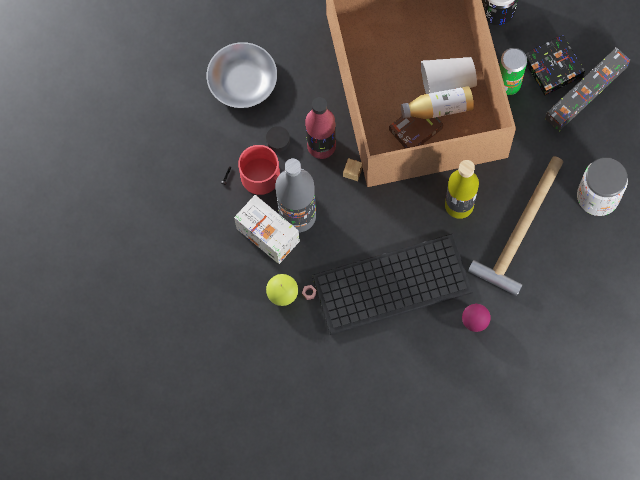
Operator: what depth is the bottle at (296, 196) at
Robot: About 3.17 meters.
Operator: Say the depth of the can at (513, 69).
Robot: About 3.31 meters.
Operator: Give me the range from the camera to the bowl at (241, 75).
Robot: 3.46 meters from the camera.
Operator: Give me the range from the camera to the spot at (246, 70).
Robot: The camera is 3.46 meters from the spot at (246, 70).
Operator: Estimate the true distance between the bottle at (296, 196) and the spot at (246, 70).
Robot: Somewhere around 0.42 meters.
Operator: Estimate the distance that separates the spot at (514, 11) and the spot at (389, 261).
Robot: Straight line: 0.61 meters.
Operator: Camera-to-spot at (374, 271) range?
Robot: The spot at (374, 271) sits about 3.32 meters away.
Operator: Give the depth of the spot at (514, 11) relative to the camera.
Robot: That's 3.46 meters.
